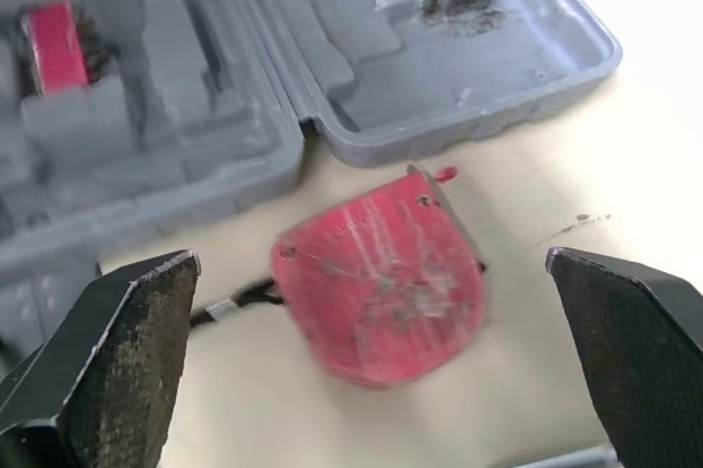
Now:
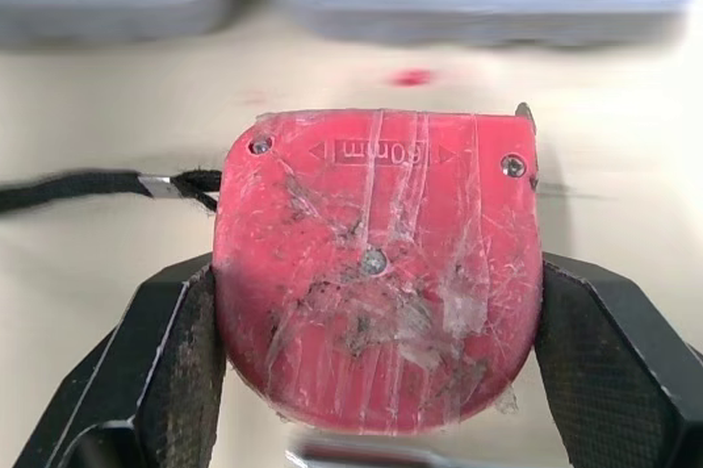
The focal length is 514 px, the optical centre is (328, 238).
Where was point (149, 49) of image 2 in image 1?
[252, 214]
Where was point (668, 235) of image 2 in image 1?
[675, 224]
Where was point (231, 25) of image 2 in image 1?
[304, 179]
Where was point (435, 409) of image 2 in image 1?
moved
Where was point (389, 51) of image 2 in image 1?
[422, 162]
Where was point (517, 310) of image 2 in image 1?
moved
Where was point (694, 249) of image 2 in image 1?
[698, 227]
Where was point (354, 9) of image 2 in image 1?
[396, 141]
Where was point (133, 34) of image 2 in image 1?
[241, 207]
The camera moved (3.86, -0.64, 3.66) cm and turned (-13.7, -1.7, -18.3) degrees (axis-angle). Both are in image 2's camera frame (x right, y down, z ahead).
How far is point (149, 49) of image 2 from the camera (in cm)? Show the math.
Match in image 1: (252, 214)
Lens distortion: small
Without the rotation = (252, 214) rotated by (13.7, 1.7, 18.3) degrees = (296, 68)
Disparity in x = 296 - 149 = 147 px
Pixels from centre = 296 - 328 = -32 px
Depth = (focal length * move right - pixels from centre * move ahead) / disparity = (514 * 3.86 - (-32) * 3.66) / 147 = (1984.04 - (-117.12)) / 147 = 2101.16 / 147 = 14.3 cm
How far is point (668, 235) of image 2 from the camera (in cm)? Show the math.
Match in image 1: (675, 224)
Lens distortion: small
Without the rotation = (675, 224) rotated by (13.7, 1.7, 18.3) degrees = (707, 216)
Disparity in x = 707 - 668 = 39 px
Pixels from centre = 707 - 328 = 379 px
Depth = (focal length * move right - pixels from centre * move ahead) / disparity = (514 * 3.86 - 379 * 3.66) / 39 = (1984.04 - 1387.14) / 39 = 596.9 / 39 = 15.3 cm
